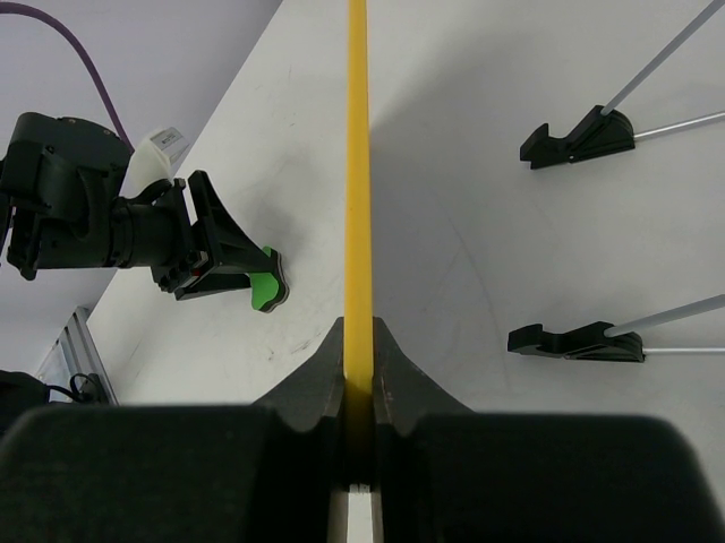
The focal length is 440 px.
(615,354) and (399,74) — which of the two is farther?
(399,74)

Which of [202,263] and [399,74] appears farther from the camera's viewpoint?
[399,74]

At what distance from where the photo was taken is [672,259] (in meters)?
0.264

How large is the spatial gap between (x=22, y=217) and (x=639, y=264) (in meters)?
0.416

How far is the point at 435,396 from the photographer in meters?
0.083

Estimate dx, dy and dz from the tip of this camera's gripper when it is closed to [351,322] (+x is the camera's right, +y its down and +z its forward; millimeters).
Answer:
(-1, -7, -49)

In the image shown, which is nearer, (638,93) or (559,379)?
(559,379)

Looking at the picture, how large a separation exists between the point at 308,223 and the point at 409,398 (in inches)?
16.56

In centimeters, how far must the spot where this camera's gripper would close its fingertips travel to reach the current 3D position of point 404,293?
22.8

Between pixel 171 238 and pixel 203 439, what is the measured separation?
1.292 feet

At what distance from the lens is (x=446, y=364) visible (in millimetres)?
327

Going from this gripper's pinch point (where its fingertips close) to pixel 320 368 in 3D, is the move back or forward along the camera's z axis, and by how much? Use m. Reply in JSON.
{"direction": "back", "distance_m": 0.051}

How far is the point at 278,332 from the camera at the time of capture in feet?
1.488

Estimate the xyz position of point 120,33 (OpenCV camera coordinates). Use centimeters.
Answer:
(-38.5, -38.7, 69.2)

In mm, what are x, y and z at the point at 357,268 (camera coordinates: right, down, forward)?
(-1, -2, 103)

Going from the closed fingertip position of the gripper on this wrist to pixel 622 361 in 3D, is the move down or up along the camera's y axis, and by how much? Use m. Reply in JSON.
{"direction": "down", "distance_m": 0.032}

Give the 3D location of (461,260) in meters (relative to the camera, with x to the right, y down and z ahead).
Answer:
(0.078, -0.013, 0.352)

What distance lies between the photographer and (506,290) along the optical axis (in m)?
0.320

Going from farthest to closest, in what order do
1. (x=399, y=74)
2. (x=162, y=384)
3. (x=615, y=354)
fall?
(x=162, y=384)
(x=399, y=74)
(x=615, y=354)

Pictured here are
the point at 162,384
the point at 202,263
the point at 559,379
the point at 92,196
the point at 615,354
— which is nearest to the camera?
the point at 615,354

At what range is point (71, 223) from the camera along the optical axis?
1.043ft

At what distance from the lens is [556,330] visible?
28.9 cm

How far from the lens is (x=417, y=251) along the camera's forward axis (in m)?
0.383

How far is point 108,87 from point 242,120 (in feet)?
0.774

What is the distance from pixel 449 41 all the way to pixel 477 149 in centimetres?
15.7

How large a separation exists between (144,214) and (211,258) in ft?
0.213

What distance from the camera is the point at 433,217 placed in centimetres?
38.6
